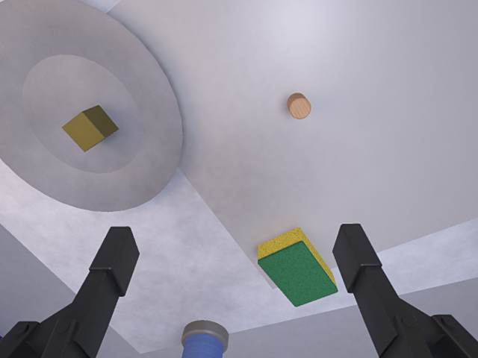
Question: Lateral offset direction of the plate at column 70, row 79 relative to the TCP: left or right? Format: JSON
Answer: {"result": "left"}

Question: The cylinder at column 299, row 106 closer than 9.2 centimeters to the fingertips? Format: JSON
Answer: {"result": false}

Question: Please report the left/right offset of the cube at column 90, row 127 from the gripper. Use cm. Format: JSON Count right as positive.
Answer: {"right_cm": -15.7}

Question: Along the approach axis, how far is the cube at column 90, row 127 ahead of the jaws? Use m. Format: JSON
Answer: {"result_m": 0.169}

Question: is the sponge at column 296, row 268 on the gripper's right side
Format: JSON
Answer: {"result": true}

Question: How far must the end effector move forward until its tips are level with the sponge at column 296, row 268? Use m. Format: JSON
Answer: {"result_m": 0.124}

